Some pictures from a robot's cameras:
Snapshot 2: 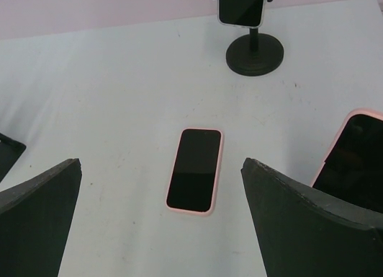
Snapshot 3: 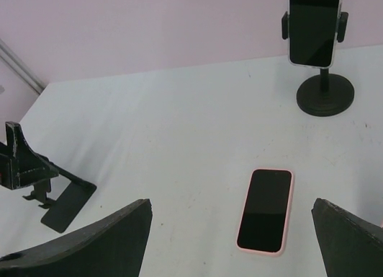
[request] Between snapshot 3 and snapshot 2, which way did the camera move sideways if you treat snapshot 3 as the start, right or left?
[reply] Right.
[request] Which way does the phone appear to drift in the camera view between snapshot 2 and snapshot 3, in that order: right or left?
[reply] Right.
